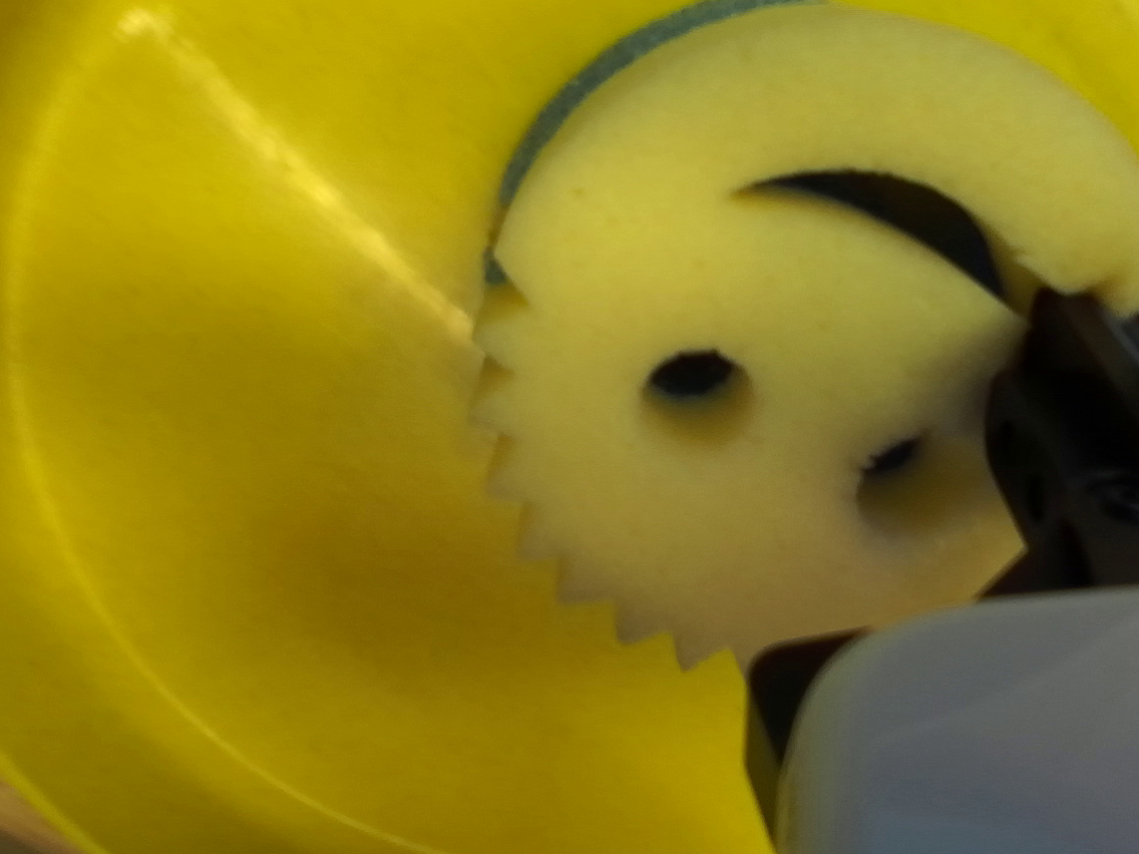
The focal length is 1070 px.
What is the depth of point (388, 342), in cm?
17.9
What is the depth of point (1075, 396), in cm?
13.6
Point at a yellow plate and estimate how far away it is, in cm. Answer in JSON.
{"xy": [242, 17], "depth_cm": 15.5}
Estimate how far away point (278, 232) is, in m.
0.169
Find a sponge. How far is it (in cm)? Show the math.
Position in the image: (750, 351)
Endpoints: (620, 635), (940, 25)
Size in pixels = sqrt((940 - 620)**2 + (635 - 25)**2) = 689 px
True size ~ 10.3 cm
Depth = focal length * true size / size in pixels = 1070 * 10.3 / 689 = 16.0 cm
